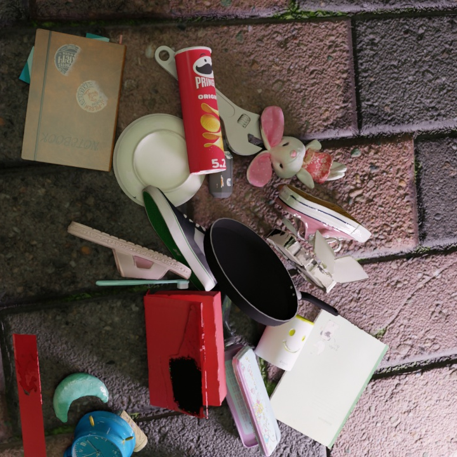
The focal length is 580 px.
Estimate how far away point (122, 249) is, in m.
1.035
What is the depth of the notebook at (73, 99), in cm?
105.9
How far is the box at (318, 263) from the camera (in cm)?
109.3
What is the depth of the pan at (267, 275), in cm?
110.2
